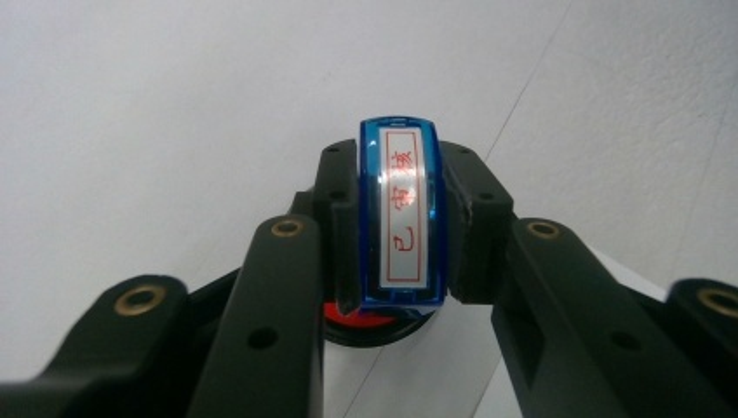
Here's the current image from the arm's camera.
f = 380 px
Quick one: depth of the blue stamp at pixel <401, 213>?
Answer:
9.6 cm
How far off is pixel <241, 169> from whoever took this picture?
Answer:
16.8 cm
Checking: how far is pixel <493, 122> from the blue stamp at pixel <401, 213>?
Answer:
10.7 cm
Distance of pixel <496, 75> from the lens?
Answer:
18.9 cm
